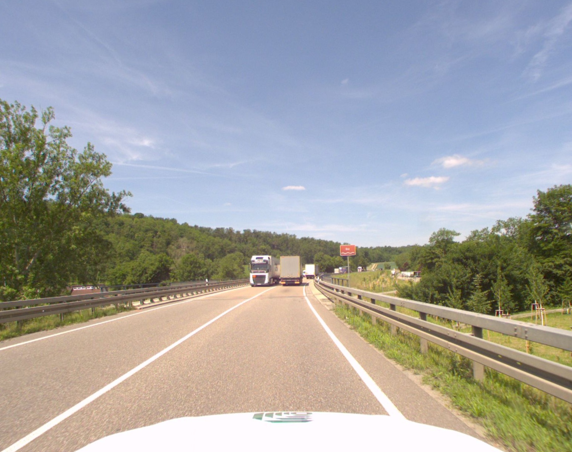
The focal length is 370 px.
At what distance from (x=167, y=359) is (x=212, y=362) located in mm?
885

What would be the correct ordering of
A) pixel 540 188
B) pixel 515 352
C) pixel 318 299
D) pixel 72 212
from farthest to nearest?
pixel 540 188 > pixel 72 212 > pixel 318 299 > pixel 515 352

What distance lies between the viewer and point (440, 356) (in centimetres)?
606

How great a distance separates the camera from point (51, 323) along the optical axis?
450 inches

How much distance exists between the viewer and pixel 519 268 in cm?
4959

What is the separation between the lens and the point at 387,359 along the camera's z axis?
6.23 meters

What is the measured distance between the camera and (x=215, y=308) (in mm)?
16379

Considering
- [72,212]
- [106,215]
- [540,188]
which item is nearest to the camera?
[72,212]

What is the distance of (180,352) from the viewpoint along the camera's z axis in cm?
695

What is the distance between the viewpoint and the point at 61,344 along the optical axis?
26.1ft

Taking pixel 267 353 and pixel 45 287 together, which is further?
pixel 45 287

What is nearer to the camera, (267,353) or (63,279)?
(267,353)

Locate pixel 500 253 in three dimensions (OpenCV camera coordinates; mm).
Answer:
(27333, 3689, 47545)

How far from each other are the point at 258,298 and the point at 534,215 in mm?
49550

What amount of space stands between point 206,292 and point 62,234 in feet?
43.3

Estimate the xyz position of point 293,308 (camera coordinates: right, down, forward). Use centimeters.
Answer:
(31, 359, 1562)

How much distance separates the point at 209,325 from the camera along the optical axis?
10811 millimetres

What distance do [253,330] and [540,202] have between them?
192ft

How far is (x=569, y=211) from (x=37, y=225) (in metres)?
63.7

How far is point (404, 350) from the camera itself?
690 cm

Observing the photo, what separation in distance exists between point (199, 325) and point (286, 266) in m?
35.4

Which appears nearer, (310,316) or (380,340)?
(380,340)

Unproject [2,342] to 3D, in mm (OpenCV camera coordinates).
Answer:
(-6697, 2726, 8204)
